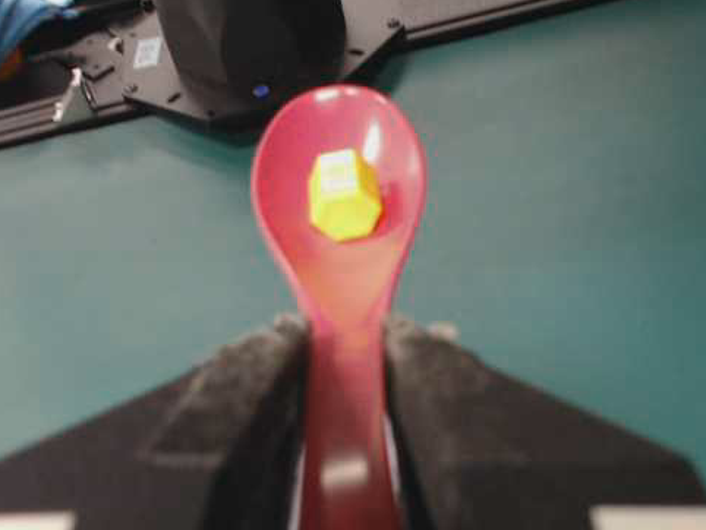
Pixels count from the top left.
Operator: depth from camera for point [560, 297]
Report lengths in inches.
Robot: 19.2 inches.
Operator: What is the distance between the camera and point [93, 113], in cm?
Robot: Close to 69.6 centimeters.
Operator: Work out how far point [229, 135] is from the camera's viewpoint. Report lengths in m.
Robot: Looks like 0.657 meters.
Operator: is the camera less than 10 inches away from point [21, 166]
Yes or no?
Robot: no
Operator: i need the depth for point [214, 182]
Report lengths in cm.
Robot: About 62.0 centimeters from the camera.
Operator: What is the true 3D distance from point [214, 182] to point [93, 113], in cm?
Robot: Roughly 13.7 centimeters.
